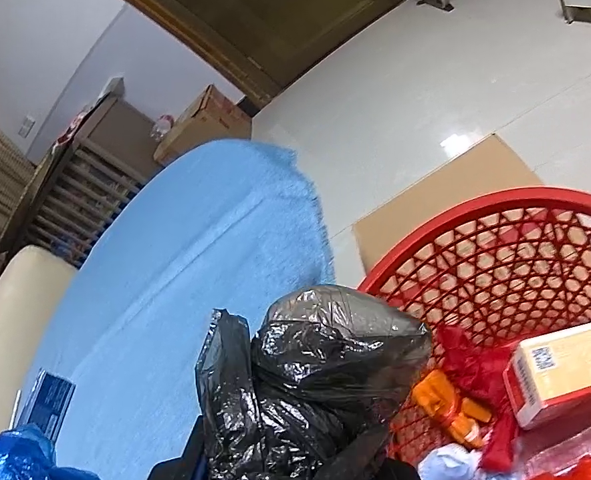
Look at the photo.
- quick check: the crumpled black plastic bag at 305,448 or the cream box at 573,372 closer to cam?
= crumpled black plastic bag
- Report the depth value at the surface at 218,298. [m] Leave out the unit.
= 0.31
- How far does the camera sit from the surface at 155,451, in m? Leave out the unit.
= 0.25
